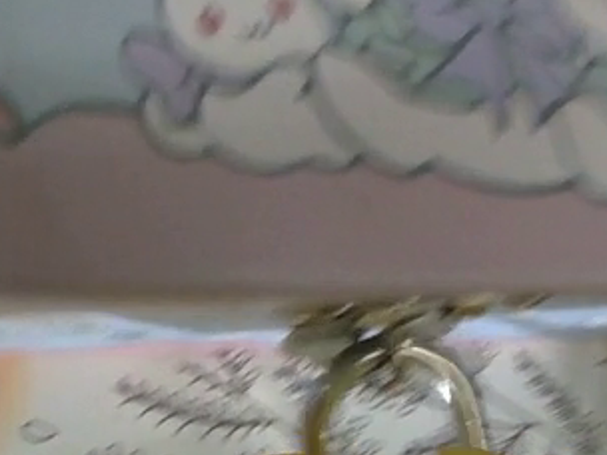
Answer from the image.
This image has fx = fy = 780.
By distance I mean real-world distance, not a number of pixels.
Distance (point (516,2), point (386,376)): 3.3 inches.
depth at point (568,60): 3.0 inches.
estimated depth of point (58,272): 2.2 inches.
depth of point (396,66): 2.7 inches.
less depth (point (516,2) vs point (370,382)): Point (516,2).
less depth (point (386,376) vs point (598,16)): Point (598,16).
